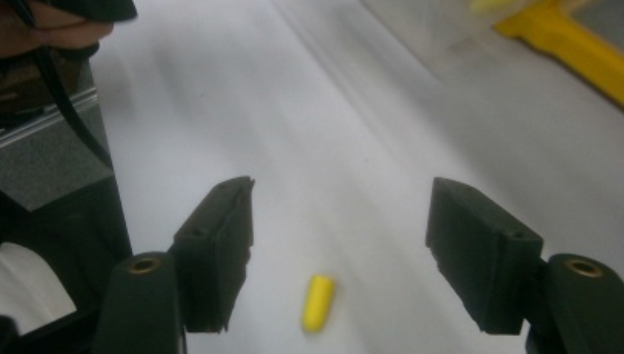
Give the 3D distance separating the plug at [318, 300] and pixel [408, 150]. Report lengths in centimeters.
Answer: 10.2 centimeters
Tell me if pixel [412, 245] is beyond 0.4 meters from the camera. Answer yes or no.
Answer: No
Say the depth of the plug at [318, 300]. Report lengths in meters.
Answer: 0.152 meters
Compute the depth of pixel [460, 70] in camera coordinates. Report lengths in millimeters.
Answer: 223 millimeters
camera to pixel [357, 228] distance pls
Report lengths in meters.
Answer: 0.180 meters
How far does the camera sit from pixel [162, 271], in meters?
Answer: 0.062 meters
